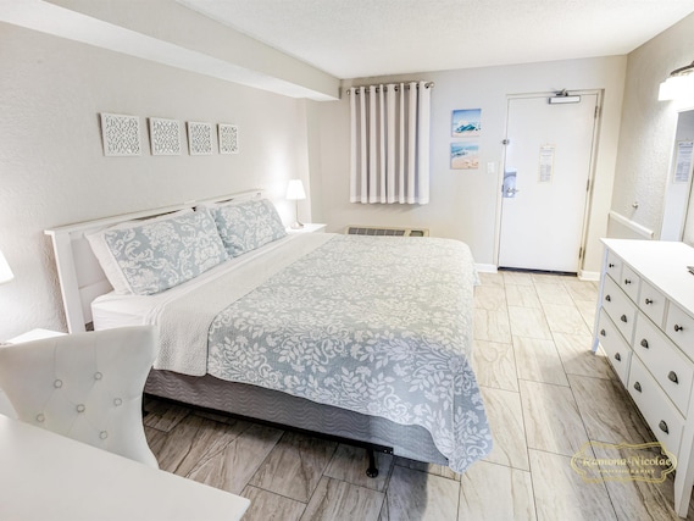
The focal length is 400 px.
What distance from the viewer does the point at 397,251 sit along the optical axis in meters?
3.19

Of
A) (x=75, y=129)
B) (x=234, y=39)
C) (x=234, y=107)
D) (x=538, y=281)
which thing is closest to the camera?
(x=75, y=129)

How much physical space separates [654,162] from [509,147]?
61.4 inches

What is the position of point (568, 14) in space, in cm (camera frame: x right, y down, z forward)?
(153, -170, 276)

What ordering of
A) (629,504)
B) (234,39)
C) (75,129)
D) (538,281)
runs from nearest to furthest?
(629,504), (75,129), (234,39), (538,281)

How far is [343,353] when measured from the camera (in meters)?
1.77

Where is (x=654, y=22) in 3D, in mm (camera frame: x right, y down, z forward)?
(2284, -1768, 2975)

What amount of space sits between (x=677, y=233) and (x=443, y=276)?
167 cm

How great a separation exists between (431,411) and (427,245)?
6.11ft

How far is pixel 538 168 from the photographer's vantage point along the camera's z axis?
14.8 ft

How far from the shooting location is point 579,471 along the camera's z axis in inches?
73.5

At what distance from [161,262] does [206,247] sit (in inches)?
15.5

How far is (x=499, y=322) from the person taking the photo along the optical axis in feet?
11.3

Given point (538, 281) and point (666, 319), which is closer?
point (666, 319)

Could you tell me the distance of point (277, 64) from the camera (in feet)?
11.2

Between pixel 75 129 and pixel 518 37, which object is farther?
pixel 518 37

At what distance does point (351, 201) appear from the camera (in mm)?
5175

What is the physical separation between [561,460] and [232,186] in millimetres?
3161

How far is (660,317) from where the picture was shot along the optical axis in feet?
6.15

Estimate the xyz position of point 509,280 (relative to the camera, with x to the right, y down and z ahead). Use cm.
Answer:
(185, 22, 457)

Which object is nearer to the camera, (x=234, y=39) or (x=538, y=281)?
(x=234, y=39)

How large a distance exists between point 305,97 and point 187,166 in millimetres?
1992

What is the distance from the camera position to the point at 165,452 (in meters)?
2.04
